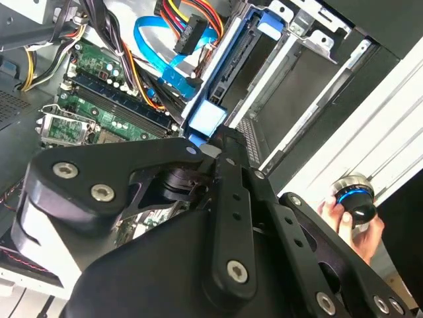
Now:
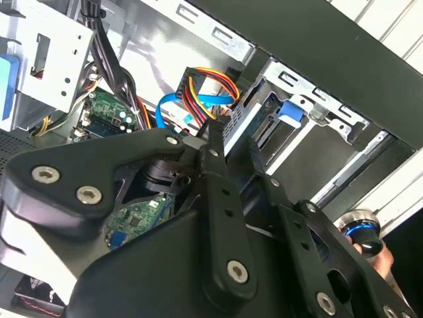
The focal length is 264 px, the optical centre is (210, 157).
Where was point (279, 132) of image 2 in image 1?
[259, 46]
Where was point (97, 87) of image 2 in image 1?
[83, 38]
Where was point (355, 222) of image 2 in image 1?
[348, 187]
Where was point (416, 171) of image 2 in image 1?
[409, 133]
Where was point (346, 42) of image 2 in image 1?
out of view
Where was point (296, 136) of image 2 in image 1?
[277, 53]
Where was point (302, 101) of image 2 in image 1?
[281, 9]
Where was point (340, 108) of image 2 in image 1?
[320, 12]
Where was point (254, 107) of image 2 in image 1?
[233, 23]
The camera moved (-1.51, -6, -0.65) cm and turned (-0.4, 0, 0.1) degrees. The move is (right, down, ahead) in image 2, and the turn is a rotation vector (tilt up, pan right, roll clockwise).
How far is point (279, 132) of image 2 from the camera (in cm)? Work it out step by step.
Same point in image 1: (259, 46)
Lens distortion: small
With the camera's turn undone = (259, 46) rotated by (0.4, 0, -0.1) degrees = (259, 44)
Parallax in y = 44 − 132 = -88 px
Pixels from centre = 44 − 157 = -113 px
Depth = (focal length × move down − pixels from centre × move ahead) / parallax = (264 × (-6) − (-113) × (-0.65)) / (-88) = (-1584 − 73.45) / (-88) = -1657.45 / (-88) = 18.8 cm
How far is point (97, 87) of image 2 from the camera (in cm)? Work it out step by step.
Same point in image 1: (83, 38)
Lens distortion: small
With the camera's turn undone = (83, 38) rotated by (0.4, 0, -0.1) degrees = (82, 36)
Parallax in y = 36 − 87 = -51 px
Pixels from centre = 36 − 157 = -121 px
Depth = (focal length × move down − pixels from centre × move ahead) / parallax = (264 × (-6) − (-121) × (-0.65)) / (-51) = (-1584 − 78.65) / (-51) = -1662.65 / (-51) = 32.6 cm
